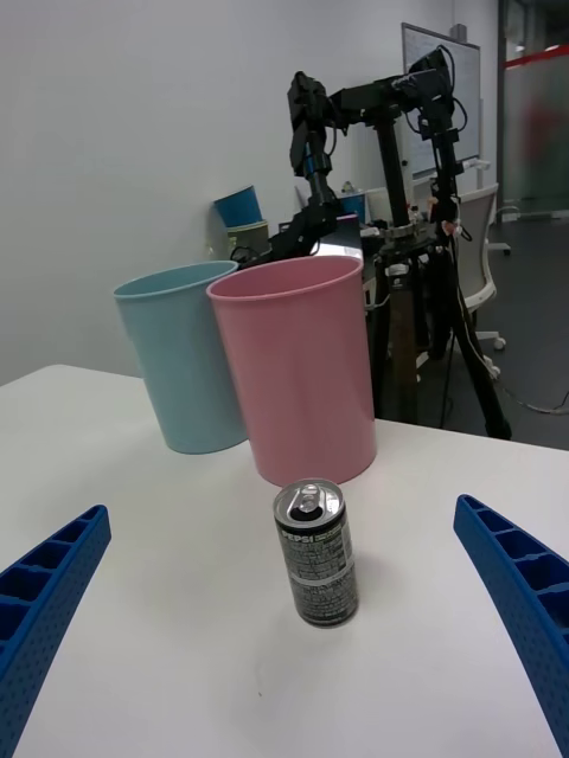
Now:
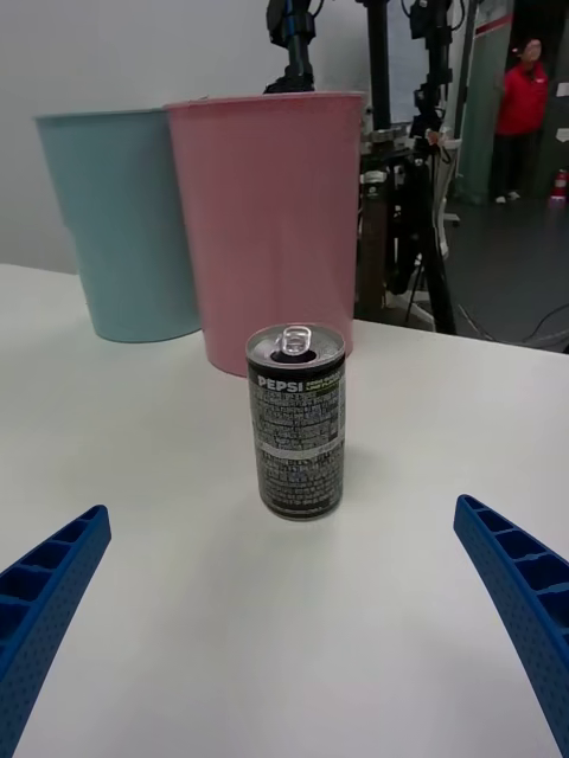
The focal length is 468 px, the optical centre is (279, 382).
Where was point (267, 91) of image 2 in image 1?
[294, 219]
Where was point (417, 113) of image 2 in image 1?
[435, 200]
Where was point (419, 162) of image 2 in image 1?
[439, 249]
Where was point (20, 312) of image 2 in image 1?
[104, 422]
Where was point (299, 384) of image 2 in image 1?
[310, 537]
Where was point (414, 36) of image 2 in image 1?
[424, 138]
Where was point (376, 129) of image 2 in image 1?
[396, 226]
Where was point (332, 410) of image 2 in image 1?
[338, 550]
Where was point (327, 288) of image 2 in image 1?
[346, 416]
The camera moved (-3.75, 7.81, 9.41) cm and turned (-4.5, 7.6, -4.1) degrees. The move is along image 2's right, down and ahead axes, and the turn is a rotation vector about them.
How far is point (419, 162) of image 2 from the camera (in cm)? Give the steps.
Match in image 1: (439, 249)
Lens distortion: small
Without the rotation = (439, 249) rotated by (4.5, -7.6, 4.1) degrees = (385, 224)
Disparity in y = 224 - 162 = 62 px
Pixels from centre = 224 - 382 = -158 px
Depth = (focal length × move down - pixels from centre × move ahead) / disparity = (468 × 7.81 - (-158) × 9.41) / 62 = (3655.08 - (-1486.78)) / 62 = 5141.86 / 62 = 82.9 cm
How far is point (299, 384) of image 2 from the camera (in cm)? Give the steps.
Match in image 1: (310, 537)
Lens distortion: small
Without the rotation = (310, 537) rotated by (4.5, -7.6, 4.1) degrees = (238, 497)
Disparity in y = 497 - 384 = 113 px
Pixels from centre = 497 - 382 = 115 px
Depth = (focal length × move down - pixels from centre × move ahead) / disparity = (468 × 7.81 - 115 × 9.41) / 113 = (3655.08 - 1082.15) / 113 = 2572.93 / 113 = 22.8 cm
